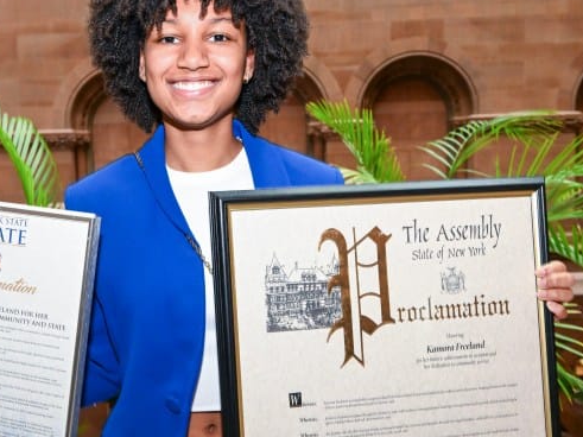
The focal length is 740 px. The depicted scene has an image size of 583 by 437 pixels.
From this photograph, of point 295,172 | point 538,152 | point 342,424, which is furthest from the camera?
point 538,152

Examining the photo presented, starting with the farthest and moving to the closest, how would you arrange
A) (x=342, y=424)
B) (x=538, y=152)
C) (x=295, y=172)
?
(x=538, y=152) → (x=295, y=172) → (x=342, y=424)

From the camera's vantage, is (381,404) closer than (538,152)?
Yes

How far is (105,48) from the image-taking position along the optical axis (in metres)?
1.78

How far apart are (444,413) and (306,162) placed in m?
0.65

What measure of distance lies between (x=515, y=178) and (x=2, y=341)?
1.20 m

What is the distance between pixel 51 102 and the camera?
11.0 m

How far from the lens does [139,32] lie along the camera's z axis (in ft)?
5.66

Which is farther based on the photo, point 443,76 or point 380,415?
point 443,76

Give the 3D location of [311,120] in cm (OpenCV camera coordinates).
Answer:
(29, -151, 1171)

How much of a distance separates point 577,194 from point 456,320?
1734 mm

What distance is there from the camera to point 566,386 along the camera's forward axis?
262 cm

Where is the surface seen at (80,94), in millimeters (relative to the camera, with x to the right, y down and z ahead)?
(-3248, -1903, 11183)

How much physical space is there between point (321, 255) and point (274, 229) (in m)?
0.11

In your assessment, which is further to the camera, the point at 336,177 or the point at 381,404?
the point at 336,177

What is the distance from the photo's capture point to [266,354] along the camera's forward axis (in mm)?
1381

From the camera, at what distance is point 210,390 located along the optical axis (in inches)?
61.4

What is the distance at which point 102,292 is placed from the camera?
1627 mm

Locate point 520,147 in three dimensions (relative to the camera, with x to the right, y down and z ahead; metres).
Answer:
(3.47, -1.07, 11.88)

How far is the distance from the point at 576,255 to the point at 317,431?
1985mm

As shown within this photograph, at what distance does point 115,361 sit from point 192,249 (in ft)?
1.28

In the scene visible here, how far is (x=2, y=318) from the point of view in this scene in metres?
1.69

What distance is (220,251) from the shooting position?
136cm
